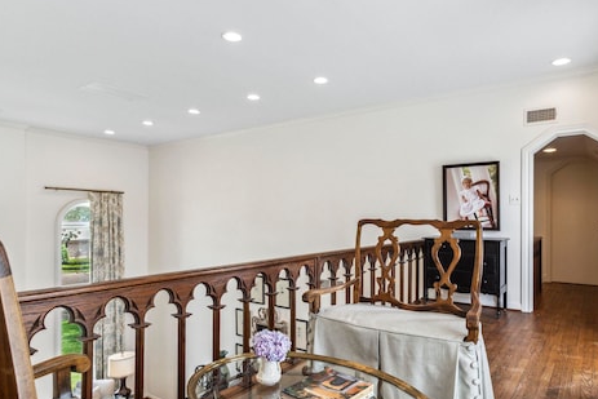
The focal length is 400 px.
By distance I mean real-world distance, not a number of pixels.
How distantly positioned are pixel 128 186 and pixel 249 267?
263 inches

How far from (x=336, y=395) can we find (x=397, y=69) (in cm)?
347

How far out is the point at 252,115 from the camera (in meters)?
6.02

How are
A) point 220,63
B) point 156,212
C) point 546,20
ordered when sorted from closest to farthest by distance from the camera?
point 546,20 < point 220,63 < point 156,212

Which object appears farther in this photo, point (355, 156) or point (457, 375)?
point (355, 156)

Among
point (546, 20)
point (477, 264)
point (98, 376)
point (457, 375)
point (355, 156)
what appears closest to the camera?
point (457, 375)

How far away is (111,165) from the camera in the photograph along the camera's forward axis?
25.5 feet

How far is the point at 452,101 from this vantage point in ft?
15.7

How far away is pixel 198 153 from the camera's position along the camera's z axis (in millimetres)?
7656

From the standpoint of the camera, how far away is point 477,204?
4.48 m

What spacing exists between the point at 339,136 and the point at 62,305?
15.6 ft

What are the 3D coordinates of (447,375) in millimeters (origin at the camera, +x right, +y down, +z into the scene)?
(683, 806, 1721)

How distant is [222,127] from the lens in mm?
6800

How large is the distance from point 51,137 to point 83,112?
154cm

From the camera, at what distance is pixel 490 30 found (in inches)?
127

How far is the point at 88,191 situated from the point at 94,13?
4.87 metres

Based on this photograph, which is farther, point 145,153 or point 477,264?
point 145,153

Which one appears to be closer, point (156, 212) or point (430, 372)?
point (430, 372)

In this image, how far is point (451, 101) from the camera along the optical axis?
4789 millimetres

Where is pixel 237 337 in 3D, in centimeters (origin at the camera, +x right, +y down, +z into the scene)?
(-103, 234, 660)

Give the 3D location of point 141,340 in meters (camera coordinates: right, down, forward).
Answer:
(-0.68, 0.61, 1.72)

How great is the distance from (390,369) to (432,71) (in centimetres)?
323

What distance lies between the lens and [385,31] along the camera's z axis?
3286 mm
